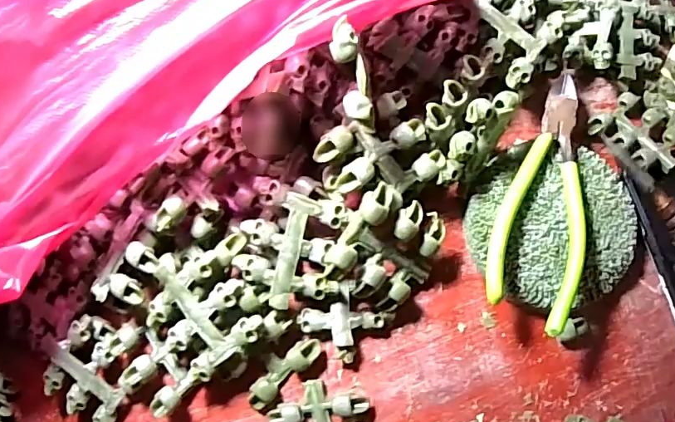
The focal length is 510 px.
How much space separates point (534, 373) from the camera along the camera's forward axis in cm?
27.3

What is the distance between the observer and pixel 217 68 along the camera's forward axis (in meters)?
0.27

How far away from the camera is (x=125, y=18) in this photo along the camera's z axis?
226 millimetres

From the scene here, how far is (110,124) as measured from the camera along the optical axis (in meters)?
0.28

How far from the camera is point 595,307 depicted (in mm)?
275

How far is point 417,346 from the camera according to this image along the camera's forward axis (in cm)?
28.3

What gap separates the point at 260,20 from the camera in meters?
0.25

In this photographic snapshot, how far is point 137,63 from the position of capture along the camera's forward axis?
227mm
